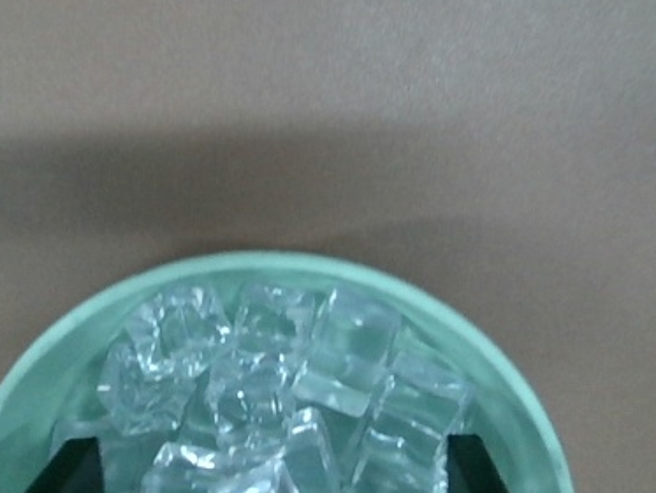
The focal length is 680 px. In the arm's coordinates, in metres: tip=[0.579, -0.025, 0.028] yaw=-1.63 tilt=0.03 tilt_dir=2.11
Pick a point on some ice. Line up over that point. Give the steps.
Ice: at (282, 455)
Going straight down, the gripper lands at: (277, 438)
Error right in the image ≈ 0.001 m
Error up in the image ≈ -0.004 m
Image right, in the arm's axes = (cos(yaw), sin(yaw)) = (cos(-1.63), sin(-1.63)) = (-0.059, -0.998)
Image up, in the arm's axes = (-sin(yaw), cos(yaw)) = (0.998, -0.059)
Move = error right · image right + error up · image up = 0.001 · (-0.059, -0.998) + (-0.004) · (0.998, -0.059) = (-0.004, -0.001) m
Goal = tip + move = (0.579, -0.025) + (-0.004, -0.001) = (0.575, -0.026) m
Distance to move = √((-0.004)² + (-0.001)²) = 0.004 m
Already lined up (within 0.02 m)? 0.004 < 0.02, so yes
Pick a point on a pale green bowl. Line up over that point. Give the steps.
Pale green bowl: at (282, 270)
Going straight down, the gripper lands at: (277, 438)
Error right in the image ≈ 0.003 m
Error up in the image ≈ 0.048 m
Image right, in the arm's axes = (cos(yaw), sin(yaw)) = (cos(-1.63), sin(-1.63)) = (-0.059, -0.998)
Image up, in the arm's axes = (-sin(yaw), cos(yaw)) = (0.998, -0.059)
Move = error right · image right + error up · image up = 0.003 · (-0.059, -0.998) + 0.048 · (0.998, -0.059) = (0.048, -0.006) m
Goal = tip + move = (0.579, -0.025) + (0.048, -0.006) = (0.627, -0.031) m
Distance to move = √(0.048² + (-0.006)²) = 0.048 m
Already lined up (within 0.02 m)? 0.048 ≥ 0.02, so no
